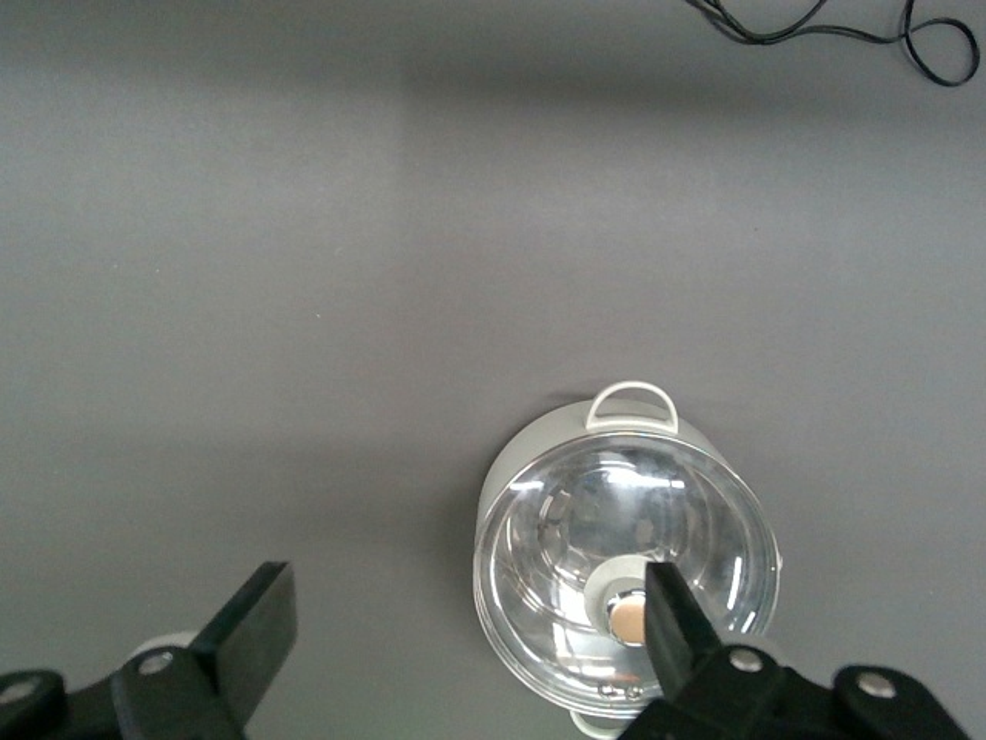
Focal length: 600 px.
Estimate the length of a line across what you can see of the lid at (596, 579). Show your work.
Actual size ≈ 23.3 cm
Edge pixels: (494, 647), (743, 482)
Size in the image = sqrt((743 - 494)^2 + (647 - 482)^2) = 299 px
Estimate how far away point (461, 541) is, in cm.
60.9
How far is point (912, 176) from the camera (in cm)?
54.4
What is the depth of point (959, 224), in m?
0.55
